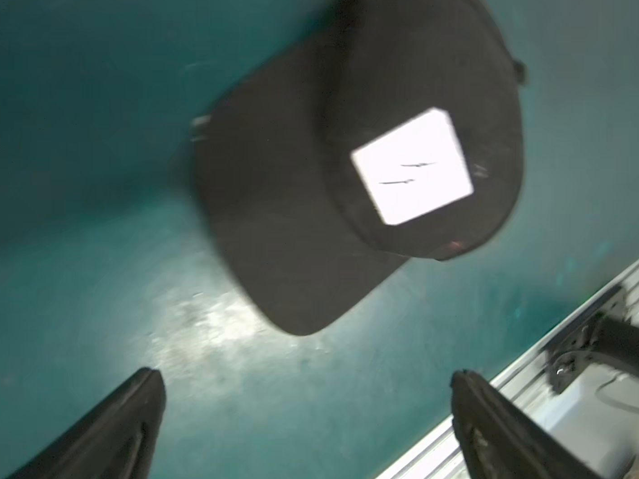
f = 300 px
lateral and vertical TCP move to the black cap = Right by 3 centimetres, then up by 4 centimetres
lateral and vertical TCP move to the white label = Right by 6 centimetres, then up by 4 centimetres
